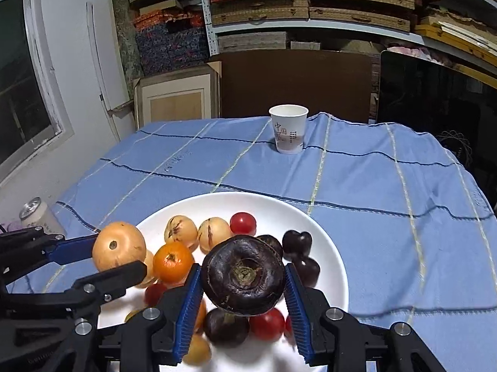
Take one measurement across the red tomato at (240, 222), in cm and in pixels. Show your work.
True span ≈ 3.1 cm
Edge pixels: (230, 222), (256, 224)
Span in pixels = sqrt((256 - 230)^2 + (224 - 222)^2) = 26 px
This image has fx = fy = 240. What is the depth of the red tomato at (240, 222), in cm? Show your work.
Depth = focal length * true span / span in pixels = 240 * 3.1 / 26 = 28.6 cm
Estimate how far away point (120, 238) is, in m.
0.15
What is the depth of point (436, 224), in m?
0.25
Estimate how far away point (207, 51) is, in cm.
119.5
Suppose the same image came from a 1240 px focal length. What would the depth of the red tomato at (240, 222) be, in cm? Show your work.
Depth = focal length * true span / span in pixels = 1240 * 3.1 / 26 = 147.8 cm
